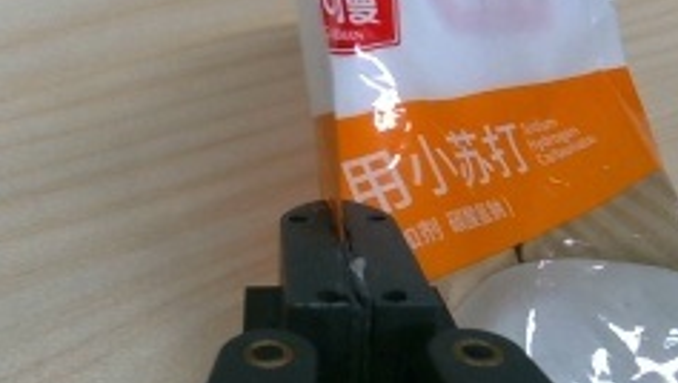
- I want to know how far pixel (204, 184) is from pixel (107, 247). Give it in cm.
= 2.7
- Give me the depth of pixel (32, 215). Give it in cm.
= 11.6
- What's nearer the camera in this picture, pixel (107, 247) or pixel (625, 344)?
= pixel (107, 247)
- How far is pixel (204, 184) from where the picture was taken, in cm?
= 13.6
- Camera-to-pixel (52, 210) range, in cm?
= 11.8
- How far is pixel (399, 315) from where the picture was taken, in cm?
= 7.9
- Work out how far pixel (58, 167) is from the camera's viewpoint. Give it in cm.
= 12.4
